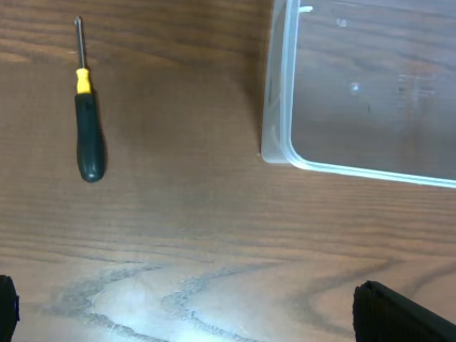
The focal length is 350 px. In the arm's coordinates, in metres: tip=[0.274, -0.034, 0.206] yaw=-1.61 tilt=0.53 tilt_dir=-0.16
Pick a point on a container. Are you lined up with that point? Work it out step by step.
Container: at (395, 94)
Going straight down, the gripper lands at: (167, 229)
Offset right in the picture ≈ 0.217 m
Offset up in the picture ≈ 0.130 m
Picture right, in the arm's axes = (cos(yaw), sin(yaw)) = (cos(-1.61), sin(-1.61)) = (-0.039, -0.999)
Picture up, in the arm's axes = (-sin(yaw), cos(yaw)) = (0.999, -0.039)
Move = offset right · picture right + offset up · picture up = 0.217 · (-0.039, -0.999) + 0.130 · (0.999, -0.039) = (0.121, -0.222) m
Target = tip + move = (0.274, -0.034) + (0.121, -0.222) = (0.395, -0.256) m
Distance to move = √(0.121² + (-0.222)²) = 0.253 m
Lined up (within 0.02 m)? 0.253 ≥ 0.02, so no
